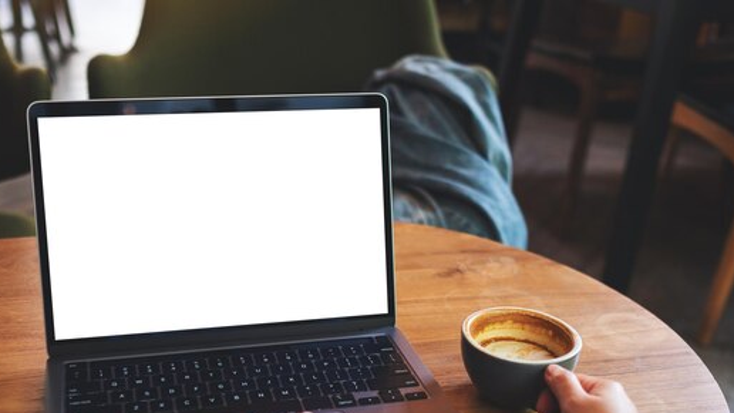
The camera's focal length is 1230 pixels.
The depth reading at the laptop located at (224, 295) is 1006 millimetres.
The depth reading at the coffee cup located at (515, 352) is 974 millimetres.
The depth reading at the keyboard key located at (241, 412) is 922 millimetres.
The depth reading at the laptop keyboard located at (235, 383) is 953 millimetres.
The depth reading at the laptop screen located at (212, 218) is 1006 millimetres.
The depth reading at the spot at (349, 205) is 1033 millimetres.
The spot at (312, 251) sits 1024 millimetres from the camera.
